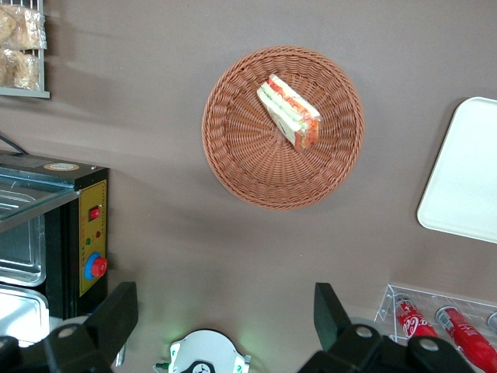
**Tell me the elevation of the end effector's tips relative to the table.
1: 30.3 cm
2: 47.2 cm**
2

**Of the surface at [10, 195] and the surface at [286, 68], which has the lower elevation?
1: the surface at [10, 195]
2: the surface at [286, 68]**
2

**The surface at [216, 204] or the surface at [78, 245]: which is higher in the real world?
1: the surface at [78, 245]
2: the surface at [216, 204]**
1

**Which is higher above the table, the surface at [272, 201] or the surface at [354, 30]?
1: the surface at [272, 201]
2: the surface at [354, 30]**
1

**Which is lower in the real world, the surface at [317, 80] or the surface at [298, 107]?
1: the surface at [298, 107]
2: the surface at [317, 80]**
2

